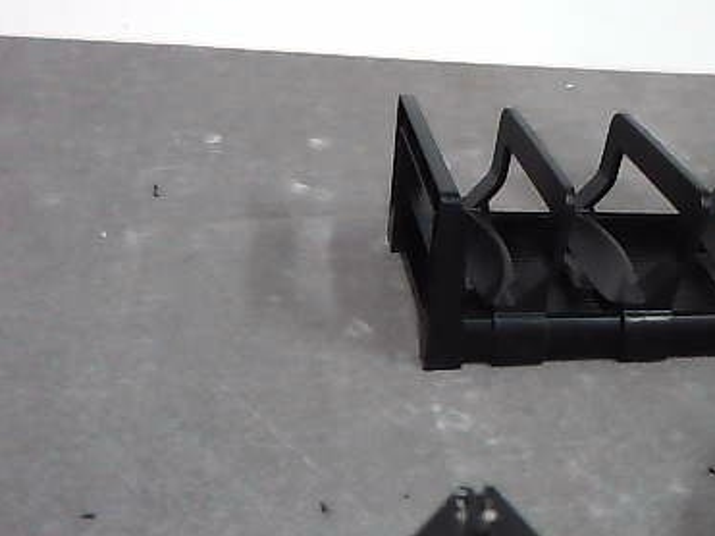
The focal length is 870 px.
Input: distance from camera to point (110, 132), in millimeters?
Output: 570 millimeters
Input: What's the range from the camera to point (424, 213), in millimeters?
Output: 383 millimeters
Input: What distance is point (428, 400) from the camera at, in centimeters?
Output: 34.8 centimeters
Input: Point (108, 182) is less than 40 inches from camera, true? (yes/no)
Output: yes
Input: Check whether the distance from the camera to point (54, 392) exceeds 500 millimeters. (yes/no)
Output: no
